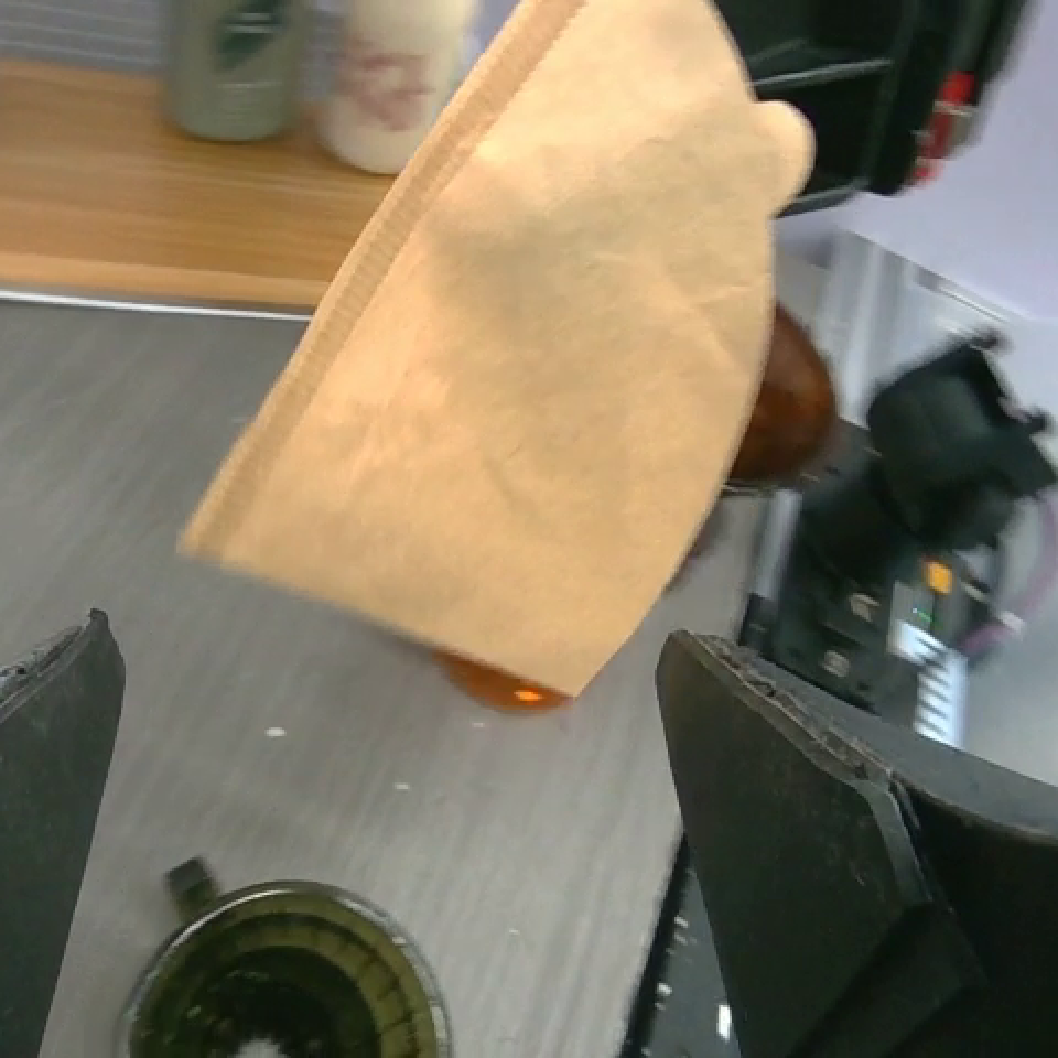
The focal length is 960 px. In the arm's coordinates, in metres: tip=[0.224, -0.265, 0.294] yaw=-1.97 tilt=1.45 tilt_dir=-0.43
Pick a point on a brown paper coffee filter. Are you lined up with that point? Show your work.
Brown paper coffee filter: at (470, 479)
Where the gripper would land if lowered vertically: (269, 911)
Gap right in the image ≈ 0.014 m
Gap up in the image ≈ 0.036 m
Image right, in the arm's axes = (cos(yaw), sin(yaw)) = (cos(-1.97), sin(-1.97)) = (-0.389, -0.921)
Image up, in the arm's axes = (-sin(yaw), cos(yaw)) = (0.921, -0.389)
Move = gap right × image right + gap up × image up = 0.014 × (-0.389, -0.921) + 0.036 × (0.921, -0.389) = (0.028, -0.027) m
Target = tip + move = (0.224, -0.265) + (0.028, -0.027) = (0.252, -0.292) m
Length of the move = √(0.028² + (-0.027)²) = 0.039 m
Lined up (within 0.02 m)? 0.039 ≥ 0.02, so no
